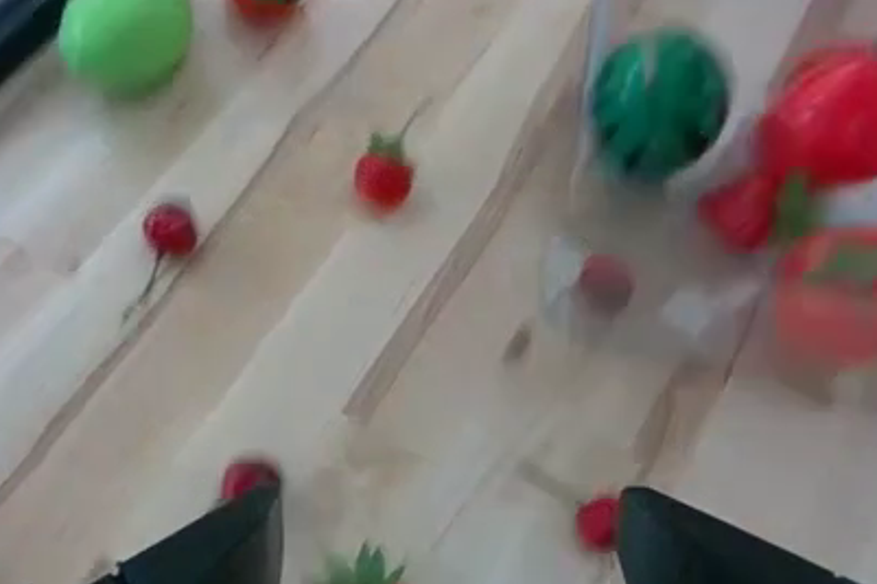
Which edge of the photo, right or left, is the red cherry @ (254, 471) farther from?
Answer:
Right.
Should a person facing the camera turn right to look at the red cherry @ (254, 471)?
Answer:
Yes.
